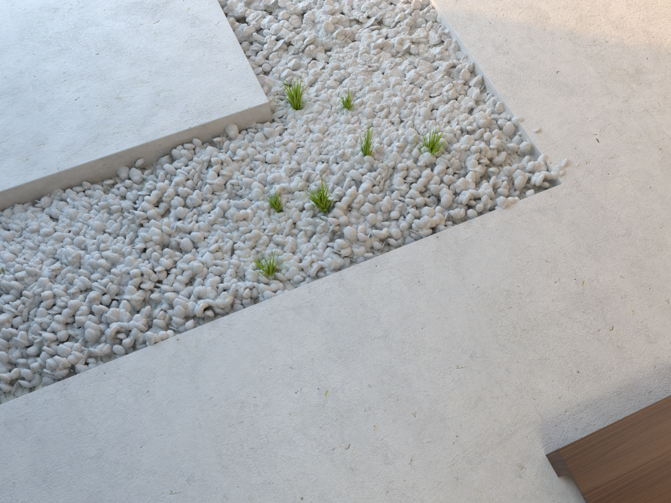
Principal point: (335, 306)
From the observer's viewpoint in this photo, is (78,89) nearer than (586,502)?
No

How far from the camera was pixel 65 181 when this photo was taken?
2.03m

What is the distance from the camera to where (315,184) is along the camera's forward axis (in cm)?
204

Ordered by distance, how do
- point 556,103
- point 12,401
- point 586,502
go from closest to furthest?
point 586,502
point 12,401
point 556,103

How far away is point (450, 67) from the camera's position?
2295 mm

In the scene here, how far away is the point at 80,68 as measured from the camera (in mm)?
2161

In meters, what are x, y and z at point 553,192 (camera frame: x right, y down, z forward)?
(0.76, -0.40, 2.03)

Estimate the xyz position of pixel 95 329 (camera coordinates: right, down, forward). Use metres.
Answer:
(-0.75, 0.07, 1.81)

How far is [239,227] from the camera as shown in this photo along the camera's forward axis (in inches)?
78.2

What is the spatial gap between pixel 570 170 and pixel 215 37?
142cm

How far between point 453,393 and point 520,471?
29cm

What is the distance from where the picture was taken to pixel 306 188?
80.8 inches

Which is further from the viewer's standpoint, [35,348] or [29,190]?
[29,190]

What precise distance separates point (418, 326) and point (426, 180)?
55cm

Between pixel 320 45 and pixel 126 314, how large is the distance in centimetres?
131

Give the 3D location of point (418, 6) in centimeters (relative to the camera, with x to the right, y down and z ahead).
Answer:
(35, -125, 241)

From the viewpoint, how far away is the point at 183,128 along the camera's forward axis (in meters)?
2.05

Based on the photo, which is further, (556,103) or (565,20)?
(565,20)

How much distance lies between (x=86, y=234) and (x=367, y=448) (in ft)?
3.90

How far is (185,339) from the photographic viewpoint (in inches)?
71.1

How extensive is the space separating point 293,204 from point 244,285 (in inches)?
13.9

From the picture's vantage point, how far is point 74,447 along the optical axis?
167cm

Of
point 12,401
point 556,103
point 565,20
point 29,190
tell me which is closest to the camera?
point 12,401
